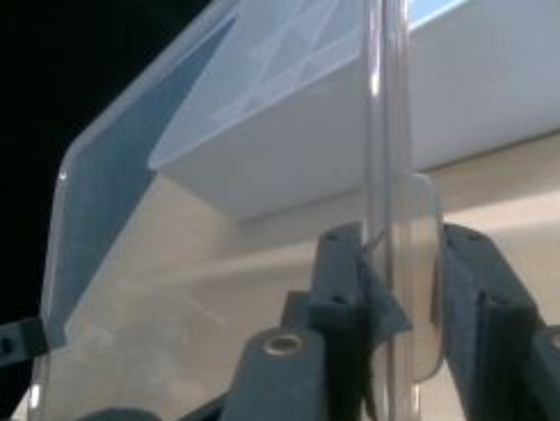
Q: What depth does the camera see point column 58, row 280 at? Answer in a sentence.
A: Point column 58, row 280 is at a depth of 13.5 inches.
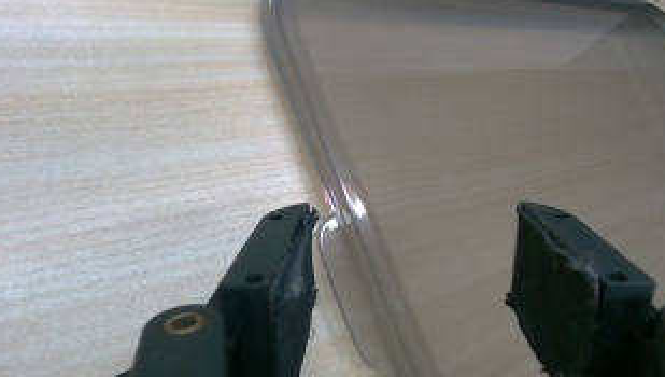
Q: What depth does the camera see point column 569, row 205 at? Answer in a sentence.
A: Point column 569, row 205 is at a depth of 7.3 inches.
